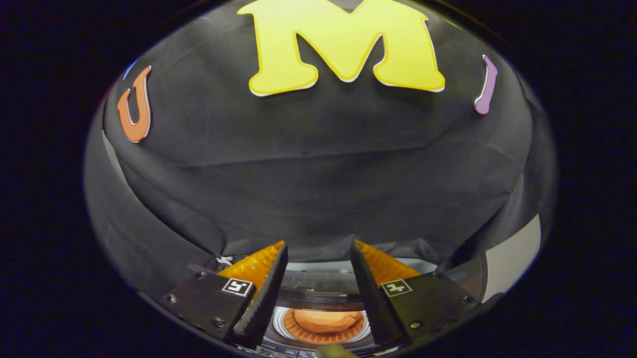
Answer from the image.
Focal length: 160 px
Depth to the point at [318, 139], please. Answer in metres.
I'd say 0.339 meters.

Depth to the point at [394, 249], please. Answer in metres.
I'd say 0.983 meters.

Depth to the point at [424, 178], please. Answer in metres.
I'd say 0.458 meters.

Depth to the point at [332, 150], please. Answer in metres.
I'd say 0.366 meters.

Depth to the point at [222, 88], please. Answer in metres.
I'd say 0.221 meters.

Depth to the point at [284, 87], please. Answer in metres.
I'd say 0.234 meters.

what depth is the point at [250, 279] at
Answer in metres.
I'd say 0.076 meters.

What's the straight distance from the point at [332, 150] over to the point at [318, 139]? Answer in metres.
It comes to 0.048 meters.

